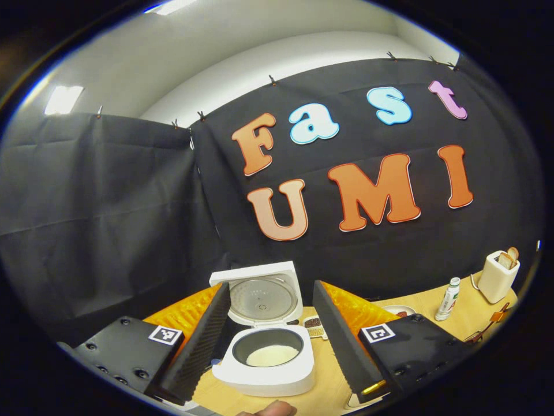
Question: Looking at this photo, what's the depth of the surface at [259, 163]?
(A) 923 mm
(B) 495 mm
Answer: A

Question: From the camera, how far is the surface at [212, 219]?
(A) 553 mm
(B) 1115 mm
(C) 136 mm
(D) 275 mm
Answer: B

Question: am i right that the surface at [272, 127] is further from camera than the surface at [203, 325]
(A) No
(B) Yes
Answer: B

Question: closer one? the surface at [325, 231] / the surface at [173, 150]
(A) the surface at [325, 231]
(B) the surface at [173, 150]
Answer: A

